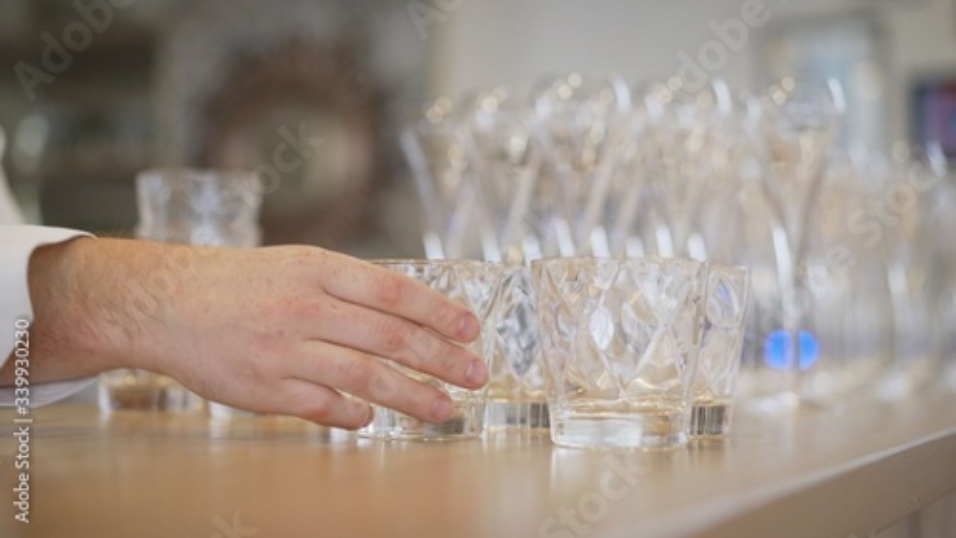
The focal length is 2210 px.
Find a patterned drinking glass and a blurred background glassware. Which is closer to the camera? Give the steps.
Patterned drinking glass: pixel (620, 349), depth ≈ 104.2 cm
Blurred background glassware: pixel (794, 198), depth ≈ 155.1 cm
Depths: 104.2 < 155.1
Closer: patterned drinking glass
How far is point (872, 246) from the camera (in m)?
1.985
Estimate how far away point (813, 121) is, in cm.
156.0
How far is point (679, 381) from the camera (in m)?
1.052
